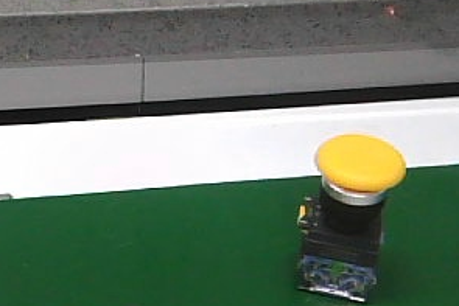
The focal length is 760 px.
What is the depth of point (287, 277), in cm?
38.1
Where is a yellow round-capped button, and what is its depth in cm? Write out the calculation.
Position in the image: (353, 162)
Endpoints: (316, 163), (405, 163)
Size in the image = 405 - 316 = 89 px
True size: about 3.8 cm
Distance = focal length * true size / size in the image = 760 * 3.8 / 89 = 32.4 cm
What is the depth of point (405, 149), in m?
0.578
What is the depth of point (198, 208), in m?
0.424
